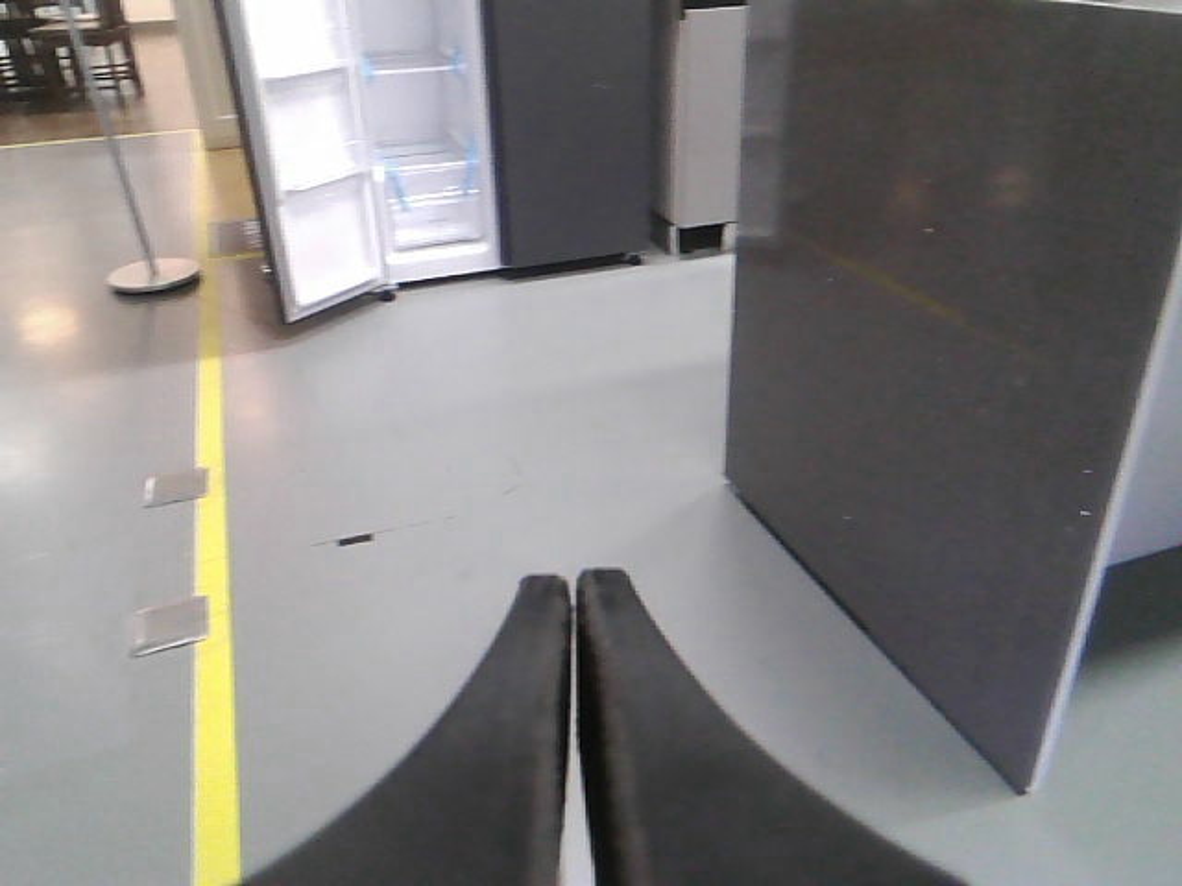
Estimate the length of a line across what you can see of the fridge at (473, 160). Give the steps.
Real span: about 116.4 cm
Edges: (248, 160), (647, 160)
Apparent span = 647 - 248 = 399 px
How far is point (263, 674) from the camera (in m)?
1.372
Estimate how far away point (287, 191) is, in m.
2.291
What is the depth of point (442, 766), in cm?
7.4
